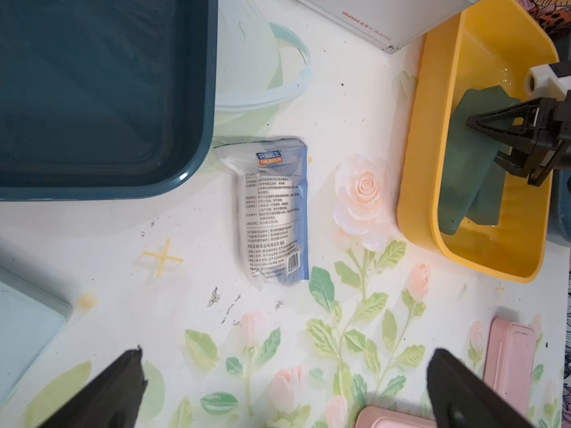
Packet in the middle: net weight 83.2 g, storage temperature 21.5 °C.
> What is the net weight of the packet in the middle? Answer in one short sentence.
The packet's net weight is 83.2 g.
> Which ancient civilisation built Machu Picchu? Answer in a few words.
The Inca civilisation
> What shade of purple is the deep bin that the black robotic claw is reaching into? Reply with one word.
Yellow
> Depth reading at the barcode near (293, 261), in centimetres? Roughly is fine.
30 centimeters
> Can you tell me whether the point at (73, 369) or the point at (565, 117) is closer to the camera?
The point at (73, 369)
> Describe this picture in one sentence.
A plastic packet with printed text lies on a white floral surface among trays and containers, while a black robotic claw at the right reaches into a bin holding something dark green.
> At what distance from the camera does the point at (148, 271) appear, in centimetres? Roughly is fine.
26 centimeters
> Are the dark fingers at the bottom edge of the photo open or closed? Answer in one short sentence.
The gripper is open, with its two fingers wide apart.
